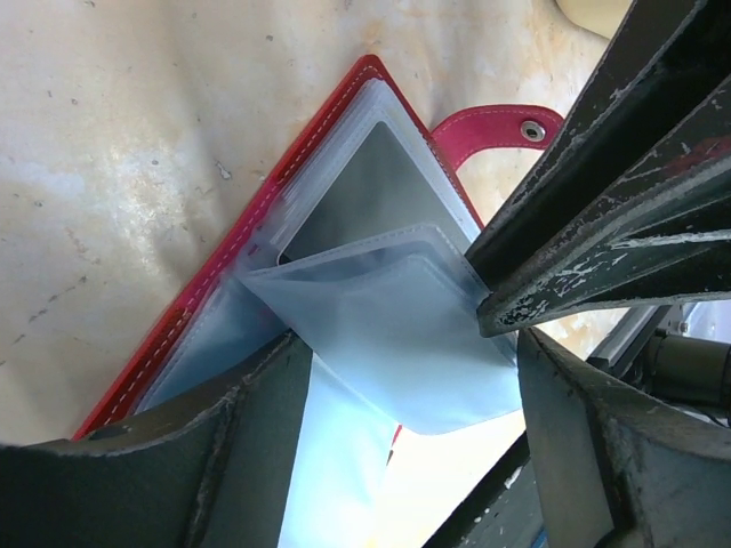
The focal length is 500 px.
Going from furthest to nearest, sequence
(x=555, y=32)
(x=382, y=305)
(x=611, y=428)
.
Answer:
1. (x=555, y=32)
2. (x=382, y=305)
3. (x=611, y=428)

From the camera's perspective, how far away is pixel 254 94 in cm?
14.0

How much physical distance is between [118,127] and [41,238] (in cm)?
2.9

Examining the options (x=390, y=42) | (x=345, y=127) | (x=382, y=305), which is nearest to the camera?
(x=382, y=305)

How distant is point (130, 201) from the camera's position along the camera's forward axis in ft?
0.396

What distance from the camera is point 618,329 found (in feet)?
1.229

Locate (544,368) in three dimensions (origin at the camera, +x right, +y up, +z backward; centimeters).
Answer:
(4.3, -2.2, -11.4)

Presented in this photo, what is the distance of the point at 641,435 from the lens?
0.221 feet

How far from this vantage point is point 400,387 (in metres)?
0.154

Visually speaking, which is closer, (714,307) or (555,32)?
(555,32)

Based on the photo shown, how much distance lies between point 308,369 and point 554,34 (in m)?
0.222

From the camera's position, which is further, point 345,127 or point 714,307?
point 714,307

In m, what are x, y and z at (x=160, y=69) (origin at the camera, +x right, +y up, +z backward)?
(-0.049, 0.049, -0.122)

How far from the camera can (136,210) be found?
0.400 ft

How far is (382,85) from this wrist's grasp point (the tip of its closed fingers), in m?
0.081

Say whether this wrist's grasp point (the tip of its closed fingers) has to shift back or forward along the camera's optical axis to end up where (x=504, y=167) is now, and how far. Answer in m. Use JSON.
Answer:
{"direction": "forward", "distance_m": 0.083}

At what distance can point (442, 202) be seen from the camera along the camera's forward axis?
0.174 metres

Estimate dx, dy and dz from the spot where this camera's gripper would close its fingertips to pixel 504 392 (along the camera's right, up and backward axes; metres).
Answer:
(0.029, -0.017, 0.000)

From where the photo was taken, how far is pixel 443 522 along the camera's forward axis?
22.9 centimetres

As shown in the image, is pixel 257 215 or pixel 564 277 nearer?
pixel 564 277

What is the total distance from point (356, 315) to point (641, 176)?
0.076 metres

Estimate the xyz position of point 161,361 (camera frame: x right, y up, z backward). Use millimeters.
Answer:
(-50, -22, -127)

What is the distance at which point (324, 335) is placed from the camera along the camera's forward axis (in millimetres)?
143

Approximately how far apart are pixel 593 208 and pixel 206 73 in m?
0.100

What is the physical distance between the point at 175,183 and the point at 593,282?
0.345 feet

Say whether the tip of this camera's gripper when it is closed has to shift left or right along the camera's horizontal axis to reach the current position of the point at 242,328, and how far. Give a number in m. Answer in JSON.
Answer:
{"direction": "left", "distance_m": 0.048}

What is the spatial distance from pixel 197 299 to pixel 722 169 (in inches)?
4.80
